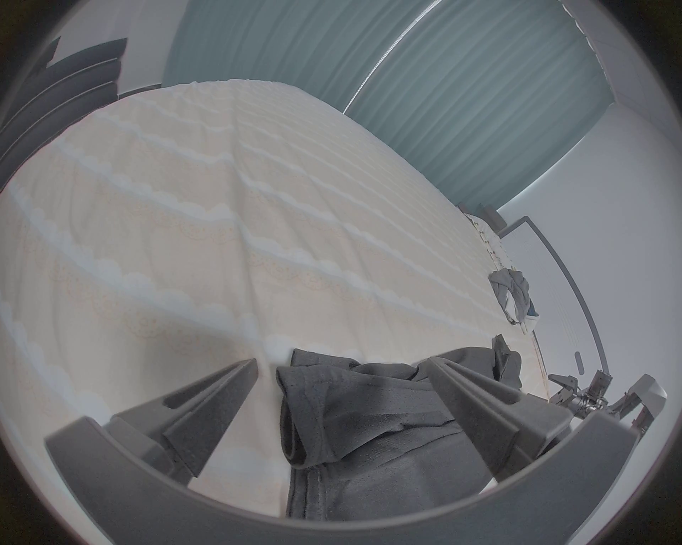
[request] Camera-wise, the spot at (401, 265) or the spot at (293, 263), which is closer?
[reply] the spot at (293, 263)
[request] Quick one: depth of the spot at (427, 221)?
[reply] roughly 45.7 centimetres
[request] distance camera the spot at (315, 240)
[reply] roughly 18.0 centimetres
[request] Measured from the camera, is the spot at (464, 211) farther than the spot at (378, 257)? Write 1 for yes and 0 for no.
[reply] 1
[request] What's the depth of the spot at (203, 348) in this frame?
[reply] roughly 8.3 centimetres
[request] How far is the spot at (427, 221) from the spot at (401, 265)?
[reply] roughly 27.9 centimetres
